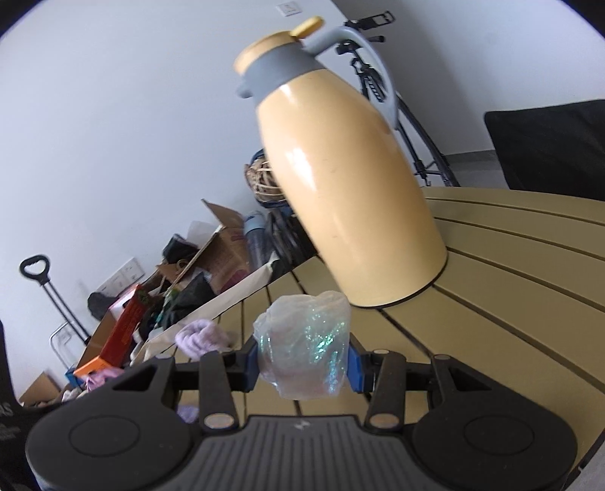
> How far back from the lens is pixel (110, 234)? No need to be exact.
About 1.00 m.
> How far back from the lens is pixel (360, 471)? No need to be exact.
About 0.04 m.
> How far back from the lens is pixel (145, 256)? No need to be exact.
About 1.06 m.
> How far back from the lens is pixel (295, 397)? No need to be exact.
About 0.13 m.
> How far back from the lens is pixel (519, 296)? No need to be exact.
About 0.19 m.
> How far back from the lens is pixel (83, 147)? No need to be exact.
About 0.87 m.
